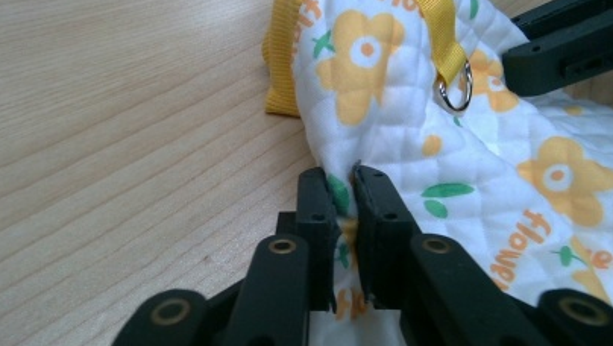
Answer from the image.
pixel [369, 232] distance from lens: 3.0 inches
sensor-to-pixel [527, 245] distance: 3.5 inches
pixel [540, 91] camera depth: 4.9 inches
